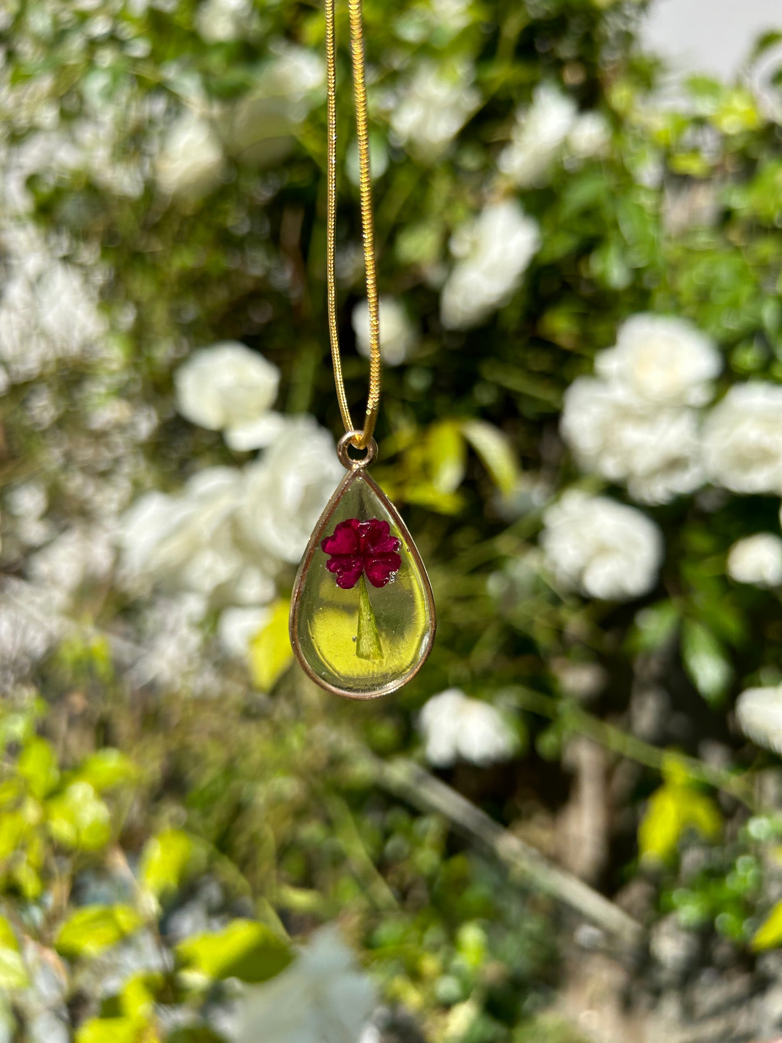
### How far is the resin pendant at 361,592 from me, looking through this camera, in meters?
about 0.135 m

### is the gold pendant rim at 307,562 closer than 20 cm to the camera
yes

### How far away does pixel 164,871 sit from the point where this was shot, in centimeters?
about 15.3 cm

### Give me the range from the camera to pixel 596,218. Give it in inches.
about 8.0 in

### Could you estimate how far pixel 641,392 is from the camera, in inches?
about 7.3 in

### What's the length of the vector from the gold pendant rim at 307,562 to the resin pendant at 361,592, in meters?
about 0.007 m

